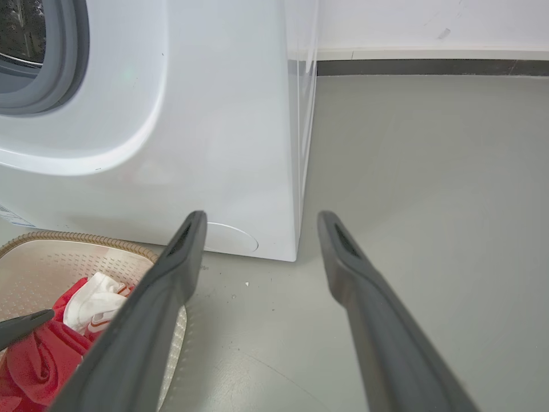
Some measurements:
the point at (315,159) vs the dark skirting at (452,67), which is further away The dark skirting at (452,67).
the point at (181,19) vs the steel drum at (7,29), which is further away The steel drum at (7,29).
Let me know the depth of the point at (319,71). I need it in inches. 31 inches.
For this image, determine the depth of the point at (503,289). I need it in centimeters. 45 centimeters.
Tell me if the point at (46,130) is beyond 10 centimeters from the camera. Yes.
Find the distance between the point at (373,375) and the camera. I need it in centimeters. 7 centimeters.
